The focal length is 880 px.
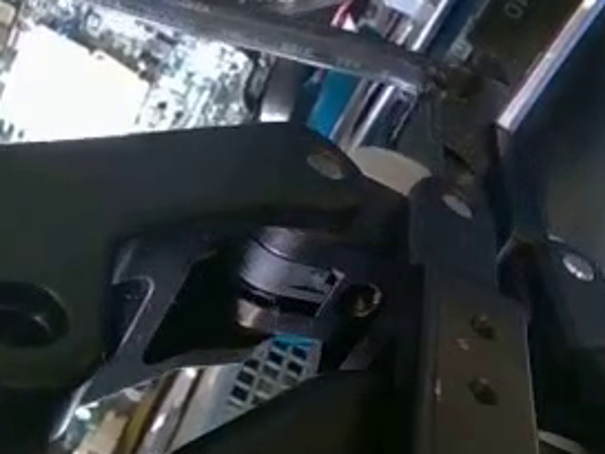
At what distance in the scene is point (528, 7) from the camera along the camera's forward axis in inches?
5.89

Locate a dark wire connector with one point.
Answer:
(497, 14)

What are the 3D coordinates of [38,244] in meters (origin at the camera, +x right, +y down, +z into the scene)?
(-0.022, 0.001, 0.080)

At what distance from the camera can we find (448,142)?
138 mm

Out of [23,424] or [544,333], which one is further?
[544,333]

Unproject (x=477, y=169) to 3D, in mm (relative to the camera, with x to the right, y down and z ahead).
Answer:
(27, -9, 133)

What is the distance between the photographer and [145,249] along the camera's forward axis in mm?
90

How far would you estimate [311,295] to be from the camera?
0.356 feet

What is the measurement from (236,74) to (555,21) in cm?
17.9

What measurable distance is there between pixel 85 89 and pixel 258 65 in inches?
2.53

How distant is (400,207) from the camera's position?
4.60 inches

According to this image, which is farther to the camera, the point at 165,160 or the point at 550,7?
the point at 550,7

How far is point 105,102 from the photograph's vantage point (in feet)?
1.08

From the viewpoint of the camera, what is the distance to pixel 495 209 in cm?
12.6

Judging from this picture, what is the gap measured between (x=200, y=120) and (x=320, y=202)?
239mm

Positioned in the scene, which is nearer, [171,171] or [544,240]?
[171,171]

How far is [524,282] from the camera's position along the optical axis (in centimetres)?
11.8
